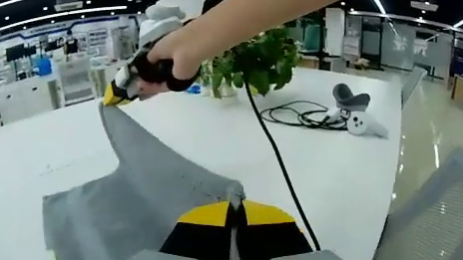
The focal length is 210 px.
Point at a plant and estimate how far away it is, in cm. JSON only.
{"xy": [265, 60], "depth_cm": 70.8}
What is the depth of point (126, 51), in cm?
308.1
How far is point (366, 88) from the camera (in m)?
1.170
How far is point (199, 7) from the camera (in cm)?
316.8
